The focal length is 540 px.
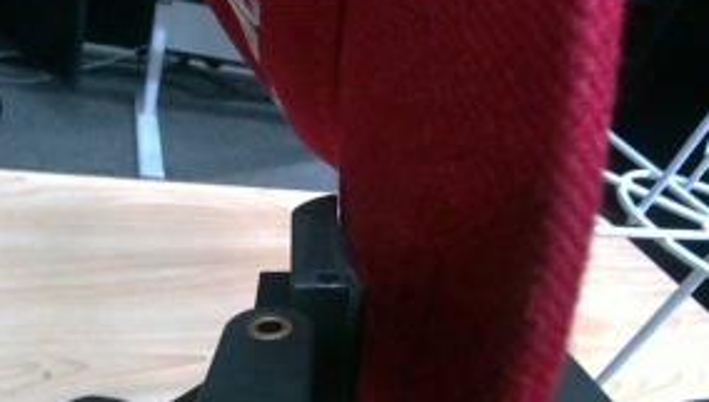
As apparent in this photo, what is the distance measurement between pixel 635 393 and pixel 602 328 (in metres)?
0.076

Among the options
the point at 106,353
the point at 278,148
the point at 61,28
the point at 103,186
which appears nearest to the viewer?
the point at 106,353

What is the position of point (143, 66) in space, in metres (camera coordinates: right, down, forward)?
(-0.736, -0.471, 1.839)

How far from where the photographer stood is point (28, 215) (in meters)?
0.374

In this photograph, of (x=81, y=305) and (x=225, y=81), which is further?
(x=225, y=81)

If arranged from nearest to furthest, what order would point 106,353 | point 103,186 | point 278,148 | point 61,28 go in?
point 106,353, point 103,186, point 61,28, point 278,148

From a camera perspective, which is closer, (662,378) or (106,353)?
(106,353)

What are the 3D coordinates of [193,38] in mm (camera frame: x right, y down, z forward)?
(-464, -466, 1532)

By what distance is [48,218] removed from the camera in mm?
379

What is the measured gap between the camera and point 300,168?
1689 mm

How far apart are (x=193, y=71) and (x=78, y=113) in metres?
0.575

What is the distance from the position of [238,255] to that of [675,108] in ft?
4.314

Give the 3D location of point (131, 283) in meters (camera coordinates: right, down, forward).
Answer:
(-0.155, 0.057, 0.359)

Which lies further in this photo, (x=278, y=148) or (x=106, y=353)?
(x=278, y=148)

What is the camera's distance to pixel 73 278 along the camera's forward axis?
344 mm

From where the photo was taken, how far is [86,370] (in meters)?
0.294

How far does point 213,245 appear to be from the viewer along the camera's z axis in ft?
1.389

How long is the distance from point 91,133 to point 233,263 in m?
1.229

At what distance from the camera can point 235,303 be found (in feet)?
1.251

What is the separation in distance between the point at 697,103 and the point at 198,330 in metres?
1.388

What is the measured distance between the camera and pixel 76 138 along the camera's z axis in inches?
54.94

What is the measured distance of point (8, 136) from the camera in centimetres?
130.5

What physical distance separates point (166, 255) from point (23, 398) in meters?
0.146
